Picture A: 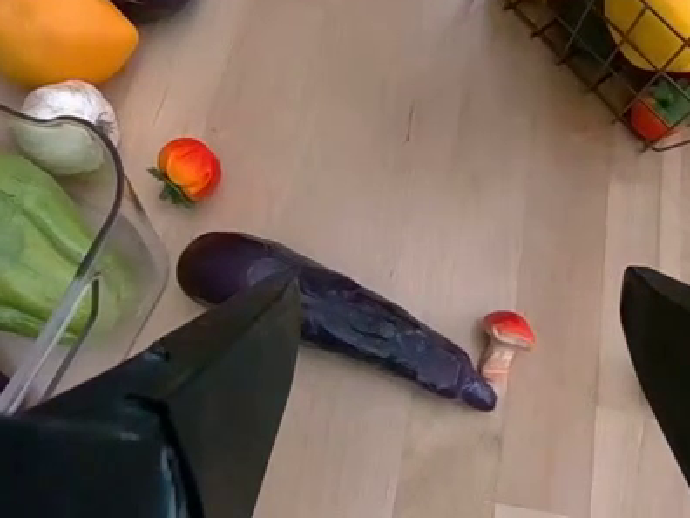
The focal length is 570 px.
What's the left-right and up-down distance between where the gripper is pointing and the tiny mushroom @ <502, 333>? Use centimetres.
4.1 centimetres to the right, 10.2 centimetres down.
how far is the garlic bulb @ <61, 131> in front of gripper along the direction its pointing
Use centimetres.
16.5 centimetres.
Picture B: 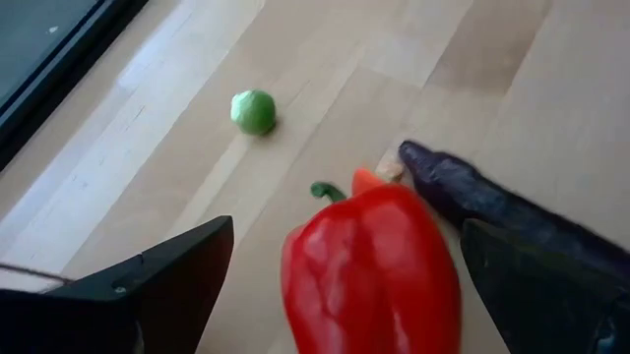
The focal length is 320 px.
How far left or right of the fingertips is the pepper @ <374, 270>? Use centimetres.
1.0 centimetres to the right.
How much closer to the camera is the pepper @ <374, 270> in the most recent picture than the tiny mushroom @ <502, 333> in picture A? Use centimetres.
16.4 centimetres.
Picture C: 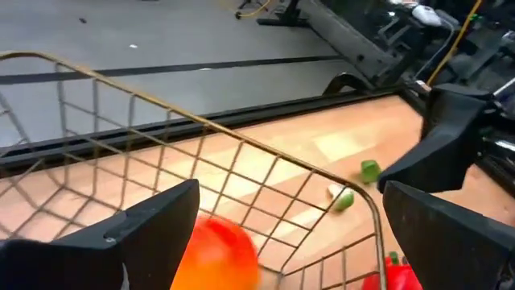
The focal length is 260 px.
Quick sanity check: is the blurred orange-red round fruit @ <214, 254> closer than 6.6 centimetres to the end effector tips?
No.
